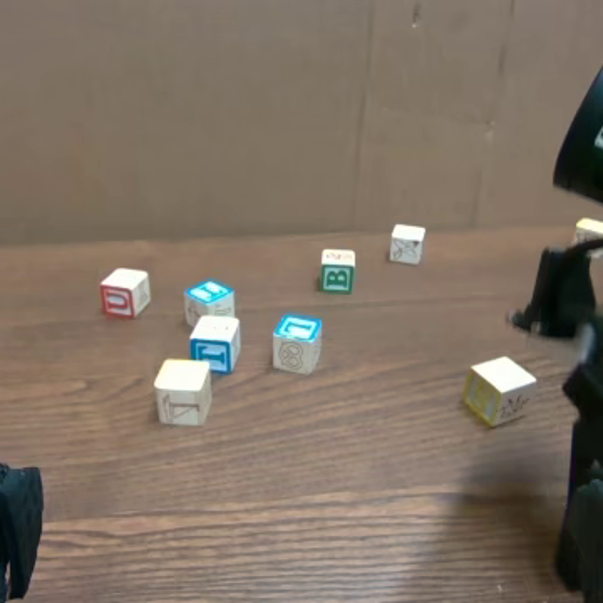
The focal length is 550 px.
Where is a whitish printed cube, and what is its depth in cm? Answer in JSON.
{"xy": [499, 387], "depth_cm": 34.1}
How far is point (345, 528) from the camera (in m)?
0.28
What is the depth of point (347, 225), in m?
0.65
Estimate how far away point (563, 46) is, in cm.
57.0
